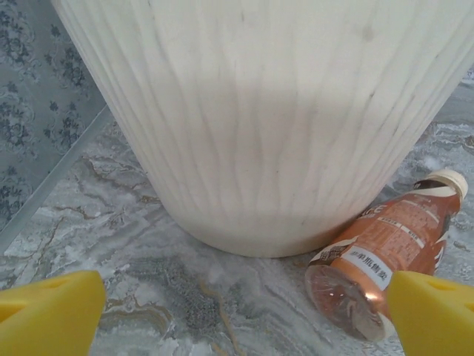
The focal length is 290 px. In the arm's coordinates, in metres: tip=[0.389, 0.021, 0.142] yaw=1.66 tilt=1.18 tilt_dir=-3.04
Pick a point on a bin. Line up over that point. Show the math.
Bin: at (259, 126)
Spot straight below the gripper: below the image
Gap right in the image ~ 0.007 m
Gap up in the image ~ 0.055 m
Image right, in the arm's axes = (cos(yaw), sin(yaw)) = (cos(1.66), sin(1.66)) = (-0.089, 0.996)
Image up, in the arm's axes = (-sin(yaw), cos(yaw)) = (-0.996, -0.089)
Move = gap right * image right + gap up * image up = 0.007 * (-0.089, 0.996) + 0.055 * (-0.996, -0.089) = (-0.055, 0.002) m
Goal = tip + move = (0.389, 0.021) + (-0.055, 0.002) = (0.334, 0.023) m
Length of the move = sqrt((-0.055)**2 + 0.002**2) = 0.055 m
Lined up to begin with (within 0.02 m)? 0.055 >= 0.02, so no
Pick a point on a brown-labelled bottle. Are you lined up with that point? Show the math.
Brown-labelled bottle: at (392, 248)
Spot straight below the gripper: below the image
Gap right in the image ~ 0.087 m
Gap up in the image ~ 0.048 m
Image right, in the arm's axes = (cos(yaw), sin(yaw)) = (cos(1.66), sin(1.66)) = (-0.089, 0.996)
Image up, in the arm's axes = (-sin(yaw), cos(yaw)) = (-0.996, -0.089)
Move = gap right * image right + gap up * image up = 0.087 * (-0.089, 0.996) + 0.048 * (-0.996, -0.089) = (-0.056, 0.082) m
Goal = tip + move = (0.389, 0.021) + (-0.056, 0.082) = (0.333, 0.103) m
Length of the move = sqrt((-0.056)**2 + 0.082**2) = 0.099 m
Lined up (within 0.02 m)? 0.099 >= 0.02, so no
